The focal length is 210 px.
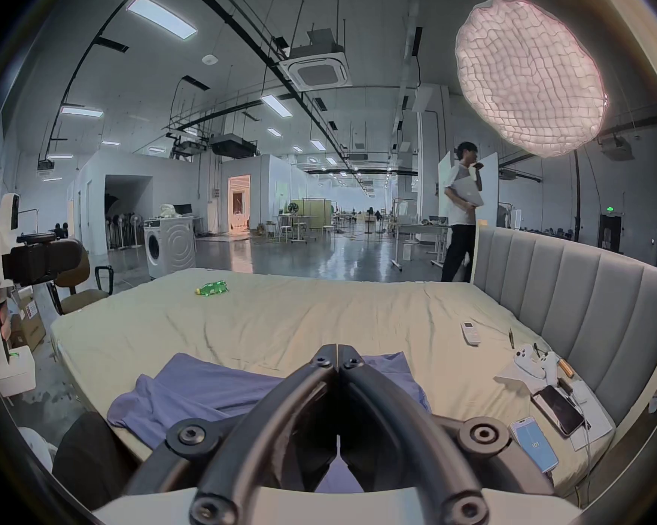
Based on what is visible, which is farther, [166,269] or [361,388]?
[166,269]

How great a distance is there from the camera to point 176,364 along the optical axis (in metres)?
0.45

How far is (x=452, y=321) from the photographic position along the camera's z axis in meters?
0.70

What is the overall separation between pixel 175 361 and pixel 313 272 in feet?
9.45

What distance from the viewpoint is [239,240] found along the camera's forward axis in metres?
6.28

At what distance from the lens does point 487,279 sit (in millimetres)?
906

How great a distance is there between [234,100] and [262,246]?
4969 millimetres

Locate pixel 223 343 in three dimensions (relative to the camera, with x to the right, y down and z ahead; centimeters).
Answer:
(-33.0, 25.3, 58.5)

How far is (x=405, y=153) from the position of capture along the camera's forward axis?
6.69 meters

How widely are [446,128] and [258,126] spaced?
6504 mm

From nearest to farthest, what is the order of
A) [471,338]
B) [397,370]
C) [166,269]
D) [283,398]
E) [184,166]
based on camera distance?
[283,398] < [397,370] < [471,338] < [166,269] < [184,166]

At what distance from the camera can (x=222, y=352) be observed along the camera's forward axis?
54.0 cm

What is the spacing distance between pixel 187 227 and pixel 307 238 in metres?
3.97

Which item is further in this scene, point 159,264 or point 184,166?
point 184,166

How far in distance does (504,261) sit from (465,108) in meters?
7.80

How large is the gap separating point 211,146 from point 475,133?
9.12m

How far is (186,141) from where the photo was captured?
5.60 meters

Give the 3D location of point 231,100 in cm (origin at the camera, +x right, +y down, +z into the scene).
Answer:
(-322.8, -517.6, 509.2)

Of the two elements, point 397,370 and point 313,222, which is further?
point 313,222

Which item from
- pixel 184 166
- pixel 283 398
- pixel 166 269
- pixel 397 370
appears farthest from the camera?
pixel 184 166

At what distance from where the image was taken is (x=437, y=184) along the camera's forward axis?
5.30m

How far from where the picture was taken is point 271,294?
1.01 meters

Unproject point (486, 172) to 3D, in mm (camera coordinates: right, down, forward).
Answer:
(2235, -1270, 2293)
